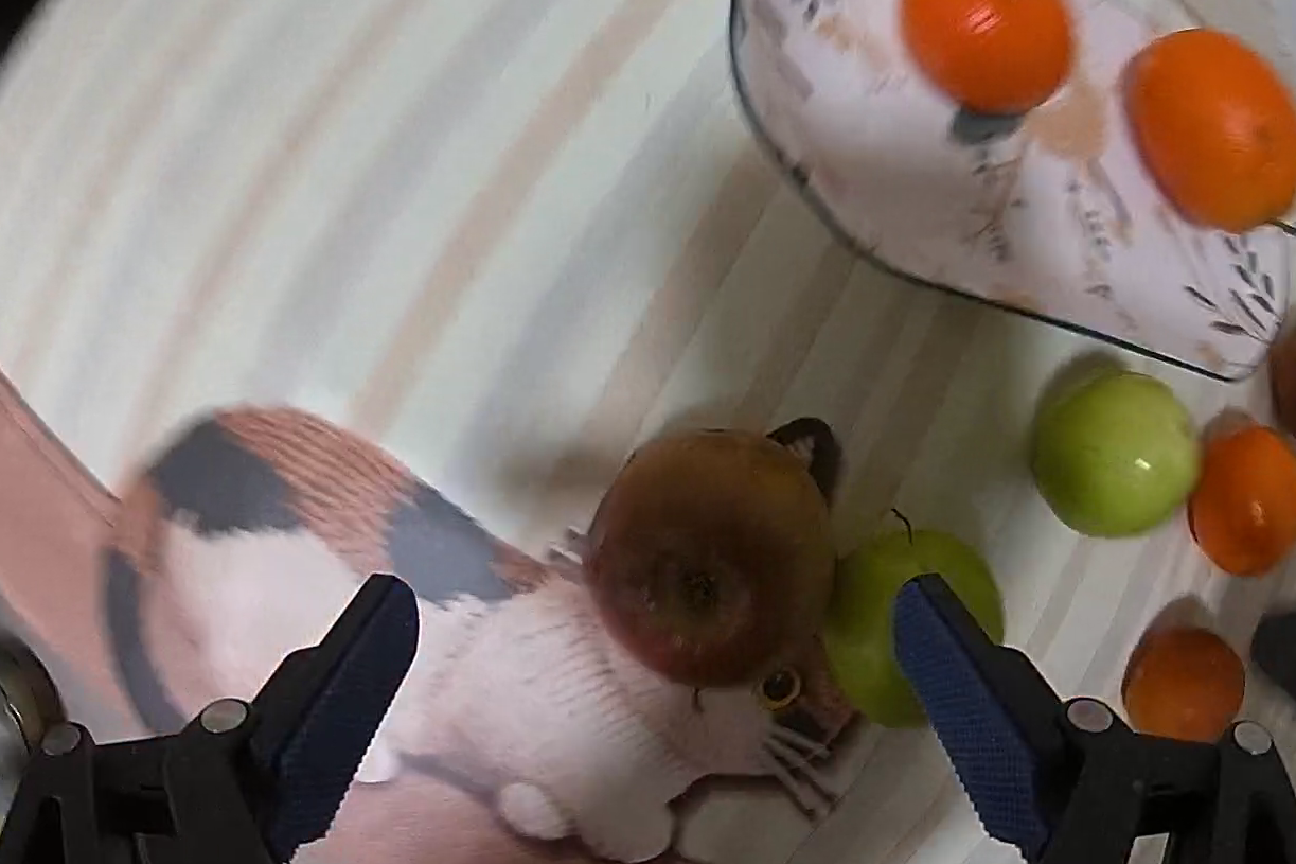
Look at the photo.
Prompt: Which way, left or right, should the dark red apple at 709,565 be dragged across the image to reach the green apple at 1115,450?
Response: Right

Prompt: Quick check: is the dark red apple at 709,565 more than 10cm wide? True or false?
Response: False

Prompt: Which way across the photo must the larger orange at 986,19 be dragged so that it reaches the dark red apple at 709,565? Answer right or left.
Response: Left

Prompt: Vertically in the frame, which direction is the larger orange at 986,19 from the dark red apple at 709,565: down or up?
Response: Up

